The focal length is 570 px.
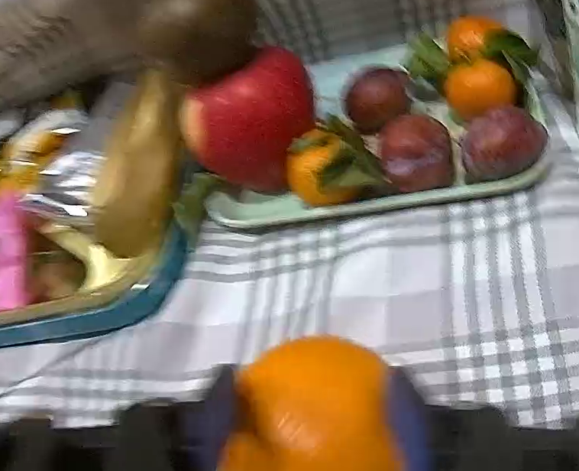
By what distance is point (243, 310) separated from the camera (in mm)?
278

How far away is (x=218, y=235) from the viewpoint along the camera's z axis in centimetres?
31.4

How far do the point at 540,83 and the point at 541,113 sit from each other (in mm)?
32

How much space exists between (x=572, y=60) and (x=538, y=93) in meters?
0.06

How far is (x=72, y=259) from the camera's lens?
0.31 m

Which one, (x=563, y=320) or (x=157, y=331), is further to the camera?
(x=157, y=331)

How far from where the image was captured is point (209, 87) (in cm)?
28.8

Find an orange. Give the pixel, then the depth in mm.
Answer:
(315, 436), 114 mm

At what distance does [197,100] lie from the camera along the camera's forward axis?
29.0 centimetres

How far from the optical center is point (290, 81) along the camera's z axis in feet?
0.94

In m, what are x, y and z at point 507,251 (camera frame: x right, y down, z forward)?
(0.097, 0.007, 0.240)

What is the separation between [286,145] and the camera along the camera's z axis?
0.953ft

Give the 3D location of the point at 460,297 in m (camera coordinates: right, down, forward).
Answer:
(0.073, 0.026, 0.235)

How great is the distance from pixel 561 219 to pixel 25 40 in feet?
1.18

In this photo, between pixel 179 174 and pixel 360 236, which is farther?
pixel 179 174

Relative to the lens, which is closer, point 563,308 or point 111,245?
point 563,308

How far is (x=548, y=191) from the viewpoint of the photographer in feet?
0.82

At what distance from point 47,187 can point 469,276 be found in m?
0.25
